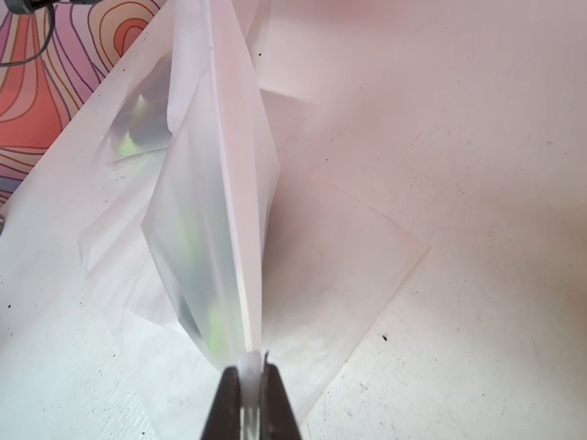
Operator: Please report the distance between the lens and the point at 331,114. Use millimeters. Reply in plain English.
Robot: From the viewpoint of this photo, the point at 331,114 is 353 millimeters away.
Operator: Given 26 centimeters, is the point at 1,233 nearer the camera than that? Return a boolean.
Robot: False
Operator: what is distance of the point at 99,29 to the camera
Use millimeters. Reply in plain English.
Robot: The depth of the point at 99,29 is 622 millimeters.
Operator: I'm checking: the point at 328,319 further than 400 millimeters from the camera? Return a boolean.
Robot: False
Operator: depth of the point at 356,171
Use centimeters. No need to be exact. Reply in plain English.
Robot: The point at 356,171 is at a depth of 31 centimeters.
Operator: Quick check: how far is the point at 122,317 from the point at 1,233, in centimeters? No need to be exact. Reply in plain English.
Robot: As the crow flies, the point at 122,317 to the point at 1,233 is 38 centimeters.
